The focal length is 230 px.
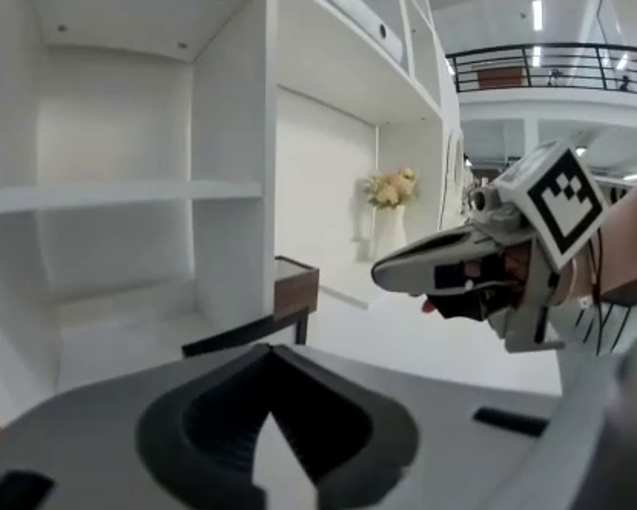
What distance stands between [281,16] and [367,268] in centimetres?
66.7

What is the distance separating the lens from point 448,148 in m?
1.698

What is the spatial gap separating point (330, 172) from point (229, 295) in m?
0.492

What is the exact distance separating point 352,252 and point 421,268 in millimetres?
619

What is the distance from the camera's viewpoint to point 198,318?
394 millimetres

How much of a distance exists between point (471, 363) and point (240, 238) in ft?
1.352

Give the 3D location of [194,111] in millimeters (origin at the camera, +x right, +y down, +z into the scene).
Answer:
(-197, -235, 298)

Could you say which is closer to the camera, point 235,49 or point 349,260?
point 235,49

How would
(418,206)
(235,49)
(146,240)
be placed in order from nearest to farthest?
(235,49), (146,240), (418,206)

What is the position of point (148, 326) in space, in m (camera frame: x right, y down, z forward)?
(-0.300, 0.138, 0.343)

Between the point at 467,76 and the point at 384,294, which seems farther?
the point at 467,76

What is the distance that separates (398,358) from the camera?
367mm

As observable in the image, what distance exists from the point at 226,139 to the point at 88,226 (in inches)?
11.05

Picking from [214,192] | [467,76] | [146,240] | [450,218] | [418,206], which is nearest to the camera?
[214,192]

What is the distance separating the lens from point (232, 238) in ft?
0.877

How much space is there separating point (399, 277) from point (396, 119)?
0.720m

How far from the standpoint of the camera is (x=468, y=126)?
12.319 feet

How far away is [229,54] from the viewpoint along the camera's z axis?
20.9 centimetres

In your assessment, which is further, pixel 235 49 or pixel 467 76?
pixel 467 76

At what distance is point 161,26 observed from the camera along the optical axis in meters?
0.176

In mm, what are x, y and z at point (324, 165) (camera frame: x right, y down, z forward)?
(22, -254, 630)

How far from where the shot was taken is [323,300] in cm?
54.9

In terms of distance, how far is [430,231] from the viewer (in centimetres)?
77.3
